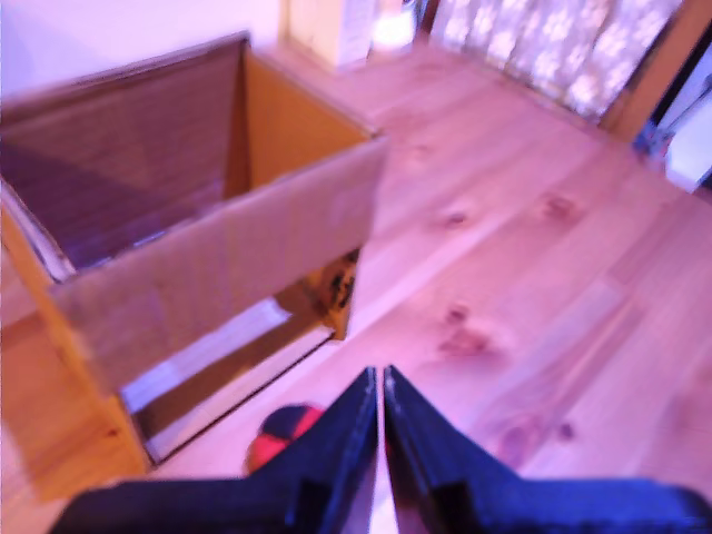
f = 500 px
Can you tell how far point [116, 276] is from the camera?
18.0 centimetres

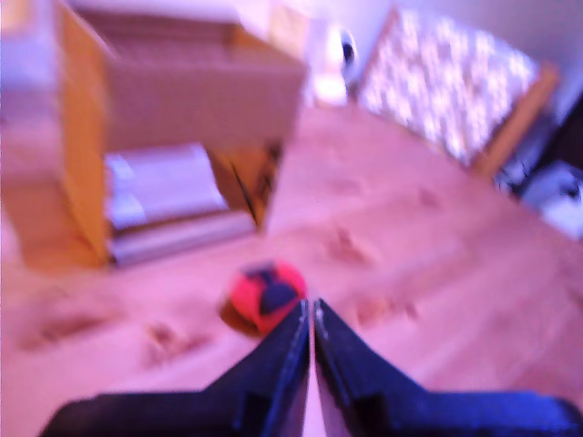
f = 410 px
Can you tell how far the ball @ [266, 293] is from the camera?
31.4 centimetres

